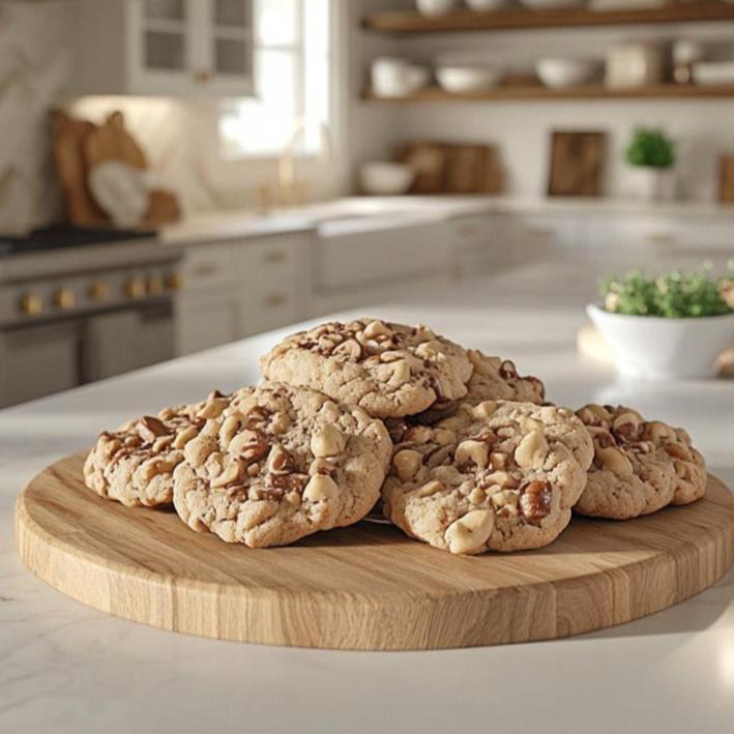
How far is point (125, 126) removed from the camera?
4777mm

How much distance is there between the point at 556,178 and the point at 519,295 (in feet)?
12.6

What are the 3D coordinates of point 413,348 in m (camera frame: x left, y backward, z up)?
(-0.04, -1.08, 0.02)

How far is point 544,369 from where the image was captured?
1.84 m

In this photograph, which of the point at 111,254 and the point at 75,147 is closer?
the point at 111,254

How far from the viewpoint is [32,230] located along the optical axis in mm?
4297

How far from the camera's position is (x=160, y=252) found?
12.8 feet

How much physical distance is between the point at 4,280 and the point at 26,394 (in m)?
0.33

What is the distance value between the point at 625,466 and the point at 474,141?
18.7 feet

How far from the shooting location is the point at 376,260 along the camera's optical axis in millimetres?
5156

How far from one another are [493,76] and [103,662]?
5620 mm

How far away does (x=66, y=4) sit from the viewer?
14.4 ft

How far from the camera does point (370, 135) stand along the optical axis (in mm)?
6508

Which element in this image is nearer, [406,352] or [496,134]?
[406,352]

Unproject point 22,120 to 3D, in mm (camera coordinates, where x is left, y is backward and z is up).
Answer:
(1217, -4363, 869)

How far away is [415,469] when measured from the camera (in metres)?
0.96

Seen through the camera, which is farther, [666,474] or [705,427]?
[705,427]

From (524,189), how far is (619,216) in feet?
3.20

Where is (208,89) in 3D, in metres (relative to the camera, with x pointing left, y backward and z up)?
(0.60, -4.70, 1.05)

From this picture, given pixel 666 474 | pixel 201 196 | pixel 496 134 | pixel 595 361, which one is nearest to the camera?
pixel 666 474

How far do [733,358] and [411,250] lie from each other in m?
3.58

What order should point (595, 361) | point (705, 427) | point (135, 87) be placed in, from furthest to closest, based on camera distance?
1. point (135, 87)
2. point (595, 361)
3. point (705, 427)

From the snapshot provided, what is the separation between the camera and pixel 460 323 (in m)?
2.26
